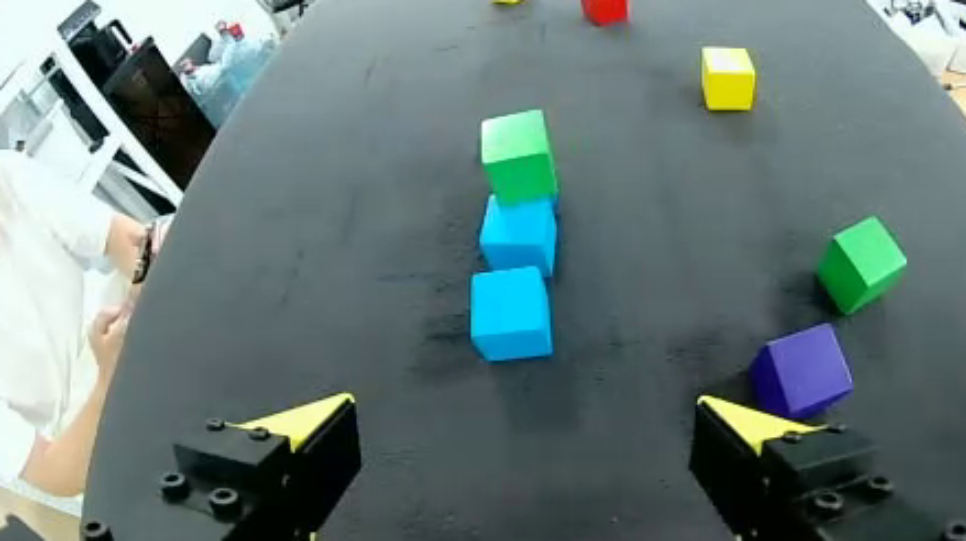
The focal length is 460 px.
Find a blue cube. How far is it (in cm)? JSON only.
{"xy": [509, 300], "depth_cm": 19.1}
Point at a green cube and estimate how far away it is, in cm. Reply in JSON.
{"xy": [861, 262], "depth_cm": 16.3}
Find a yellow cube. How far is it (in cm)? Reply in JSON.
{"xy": [729, 75], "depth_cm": 25.2}
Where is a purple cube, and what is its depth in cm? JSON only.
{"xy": [797, 372], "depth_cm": 14.6}
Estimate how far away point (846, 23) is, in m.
0.315
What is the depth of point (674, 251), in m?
0.223
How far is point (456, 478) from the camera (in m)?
0.177
